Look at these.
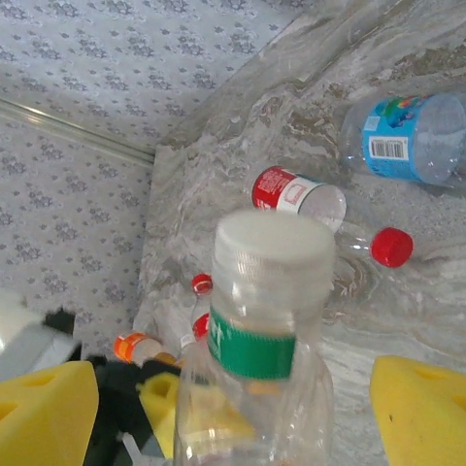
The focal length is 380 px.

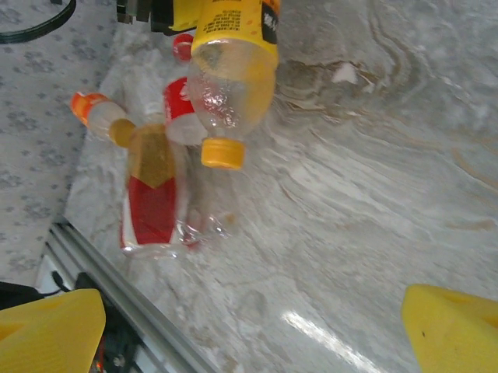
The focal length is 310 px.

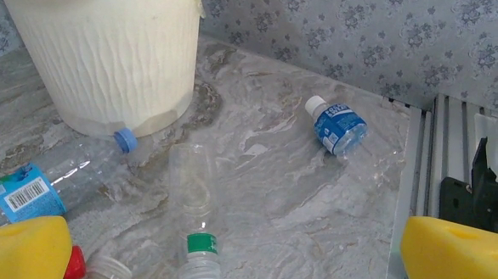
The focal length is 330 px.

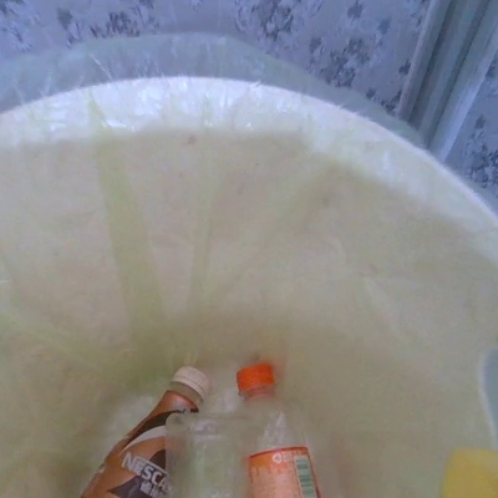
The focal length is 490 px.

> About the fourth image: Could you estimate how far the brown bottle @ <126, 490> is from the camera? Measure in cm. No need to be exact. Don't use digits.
thirty-four centimetres
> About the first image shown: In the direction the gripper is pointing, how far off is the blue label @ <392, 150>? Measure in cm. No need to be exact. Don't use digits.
twenty-three centimetres
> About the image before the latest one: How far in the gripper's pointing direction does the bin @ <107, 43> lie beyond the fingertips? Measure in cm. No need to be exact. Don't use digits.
twenty-eight centimetres
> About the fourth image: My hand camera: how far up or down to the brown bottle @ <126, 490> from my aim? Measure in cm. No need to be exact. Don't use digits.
twenty centimetres down
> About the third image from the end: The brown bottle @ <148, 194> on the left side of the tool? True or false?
true
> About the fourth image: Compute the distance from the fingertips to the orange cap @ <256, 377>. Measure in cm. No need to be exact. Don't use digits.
thirty-one centimetres
